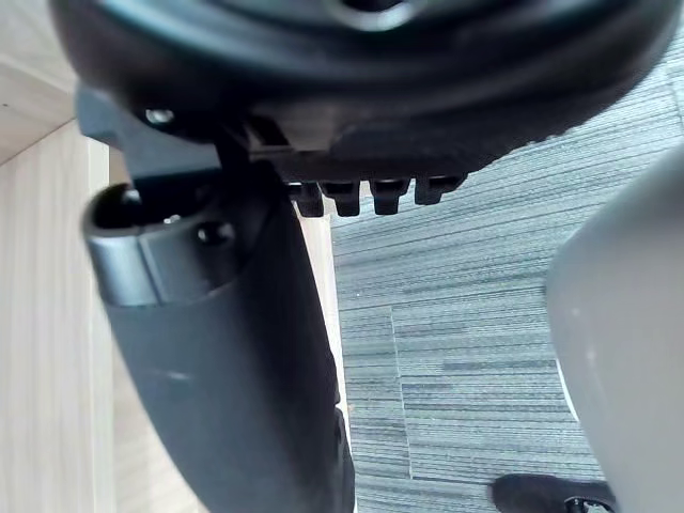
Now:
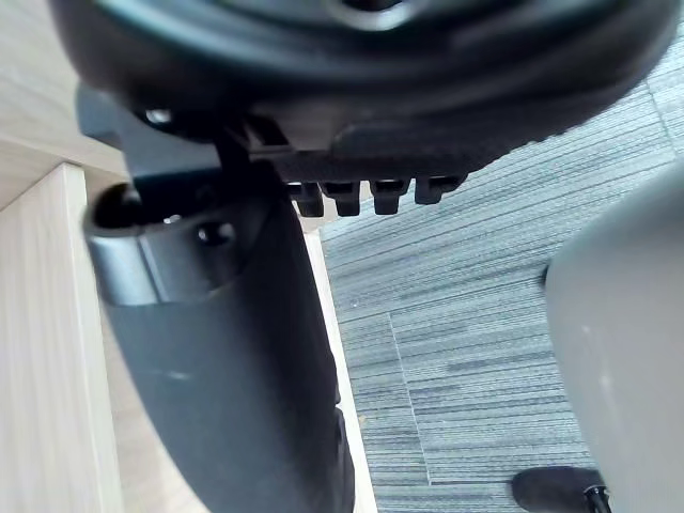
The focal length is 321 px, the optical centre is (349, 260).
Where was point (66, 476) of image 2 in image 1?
[59, 424]
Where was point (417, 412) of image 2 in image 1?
[407, 406]
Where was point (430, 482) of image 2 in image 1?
[411, 476]
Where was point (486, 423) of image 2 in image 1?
[475, 425]
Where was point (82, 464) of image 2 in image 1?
[78, 413]
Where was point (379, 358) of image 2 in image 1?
[376, 349]
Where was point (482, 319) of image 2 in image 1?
[483, 322]
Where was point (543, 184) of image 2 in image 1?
[561, 194]
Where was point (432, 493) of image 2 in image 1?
[412, 487]
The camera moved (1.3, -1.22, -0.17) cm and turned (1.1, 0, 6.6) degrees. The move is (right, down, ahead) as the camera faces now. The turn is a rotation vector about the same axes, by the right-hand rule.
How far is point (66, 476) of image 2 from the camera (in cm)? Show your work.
In image 1: (59, 424)
Lens distortion: too large to triangulate
Estimated depth: about 26.3 cm
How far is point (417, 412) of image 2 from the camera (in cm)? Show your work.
In image 1: (407, 406)
Lens distortion: small
Without the rotation = (407, 406) rotated by (-1.1, 0, -6.6) degrees = (424, 406)
Shift in x = 424 - 417 = 7 px, too small to triangulate
Estimated depth: about 59.5 cm
